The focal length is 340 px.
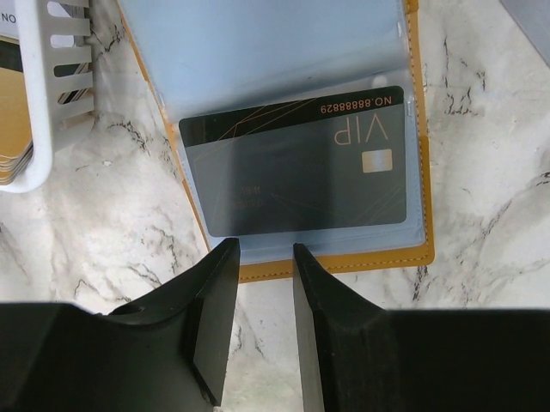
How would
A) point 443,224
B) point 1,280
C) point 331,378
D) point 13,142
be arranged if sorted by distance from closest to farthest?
point 331,378 → point 13,142 → point 443,224 → point 1,280

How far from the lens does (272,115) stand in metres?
0.124

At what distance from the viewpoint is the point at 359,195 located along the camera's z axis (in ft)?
0.431

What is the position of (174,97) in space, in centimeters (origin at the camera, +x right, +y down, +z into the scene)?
(-3.9, -4.3, 12.7)

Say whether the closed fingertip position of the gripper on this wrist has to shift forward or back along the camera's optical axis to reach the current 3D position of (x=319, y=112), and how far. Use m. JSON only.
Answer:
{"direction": "back", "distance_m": 0.028}

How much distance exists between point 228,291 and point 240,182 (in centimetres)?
4.6

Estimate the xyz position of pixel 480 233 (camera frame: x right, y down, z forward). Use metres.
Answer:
(0.089, 0.010, 0.147)

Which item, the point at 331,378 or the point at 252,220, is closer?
the point at 331,378

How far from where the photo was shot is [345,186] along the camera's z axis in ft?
0.429

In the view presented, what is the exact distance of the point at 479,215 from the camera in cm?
14.3

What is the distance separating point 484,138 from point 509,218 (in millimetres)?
38

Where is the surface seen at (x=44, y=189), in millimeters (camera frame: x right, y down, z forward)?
(-119, -11, 170)

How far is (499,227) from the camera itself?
0.144 metres

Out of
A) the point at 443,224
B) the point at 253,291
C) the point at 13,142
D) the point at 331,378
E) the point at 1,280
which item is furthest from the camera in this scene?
the point at 1,280

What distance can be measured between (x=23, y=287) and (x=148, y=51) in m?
0.171

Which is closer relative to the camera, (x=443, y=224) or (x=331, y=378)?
(x=331, y=378)

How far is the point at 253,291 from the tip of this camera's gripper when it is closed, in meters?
0.039

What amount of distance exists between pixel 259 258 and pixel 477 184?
98 millimetres

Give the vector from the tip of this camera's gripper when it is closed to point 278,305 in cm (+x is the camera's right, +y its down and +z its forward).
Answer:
(0.7, 3.3, 3.1)

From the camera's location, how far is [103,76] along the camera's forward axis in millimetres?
141

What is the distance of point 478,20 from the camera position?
114 millimetres

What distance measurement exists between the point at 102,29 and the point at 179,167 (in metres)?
0.062

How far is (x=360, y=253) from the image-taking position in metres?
0.146

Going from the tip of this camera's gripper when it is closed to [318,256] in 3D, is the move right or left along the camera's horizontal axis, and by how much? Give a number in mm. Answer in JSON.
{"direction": "right", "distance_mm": 25}

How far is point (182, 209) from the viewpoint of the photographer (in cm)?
16.3

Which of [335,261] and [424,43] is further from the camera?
[335,261]

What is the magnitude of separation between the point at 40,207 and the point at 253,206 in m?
0.120
